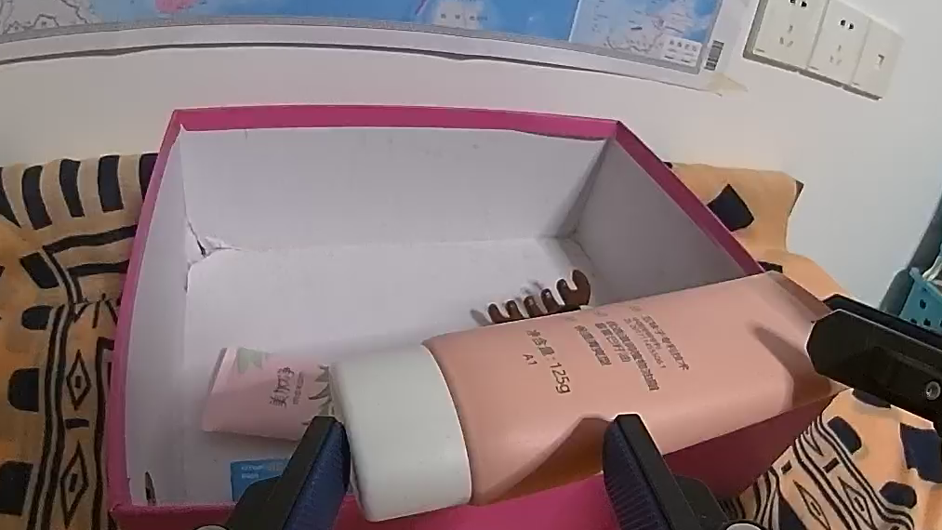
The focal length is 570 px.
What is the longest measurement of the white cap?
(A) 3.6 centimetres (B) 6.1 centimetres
(A)
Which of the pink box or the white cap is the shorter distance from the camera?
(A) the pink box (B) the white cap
(B)
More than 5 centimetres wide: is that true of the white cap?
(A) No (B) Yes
(A)
